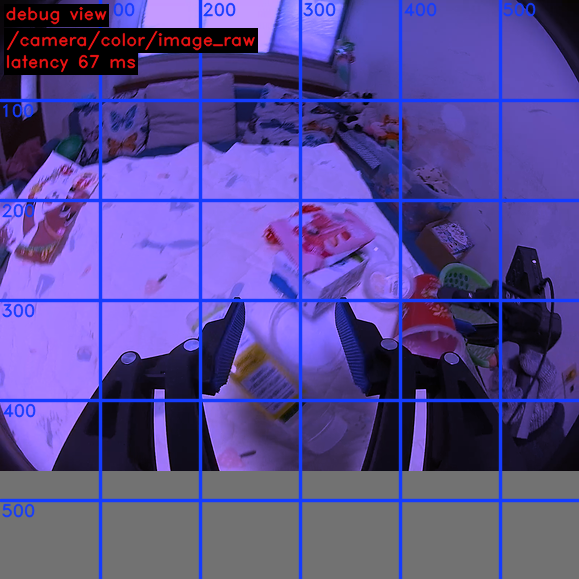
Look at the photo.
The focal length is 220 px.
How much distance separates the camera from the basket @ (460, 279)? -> about 17.5 inches
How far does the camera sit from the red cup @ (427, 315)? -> about 7.5 inches
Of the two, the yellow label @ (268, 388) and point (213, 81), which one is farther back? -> point (213, 81)
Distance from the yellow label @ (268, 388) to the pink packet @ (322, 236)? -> about 6.0 inches
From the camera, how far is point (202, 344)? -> about 3.0 inches
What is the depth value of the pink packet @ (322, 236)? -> about 9.0 inches
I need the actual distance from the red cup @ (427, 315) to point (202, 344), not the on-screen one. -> about 8.4 inches
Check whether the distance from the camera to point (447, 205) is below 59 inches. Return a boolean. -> true
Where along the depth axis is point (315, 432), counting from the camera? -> about 5.0 inches
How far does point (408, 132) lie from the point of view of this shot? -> about 45.0 inches
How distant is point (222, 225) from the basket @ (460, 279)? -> about 22.2 inches
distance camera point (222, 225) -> about 12.6 inches
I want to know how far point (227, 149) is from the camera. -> about 48.6 inches
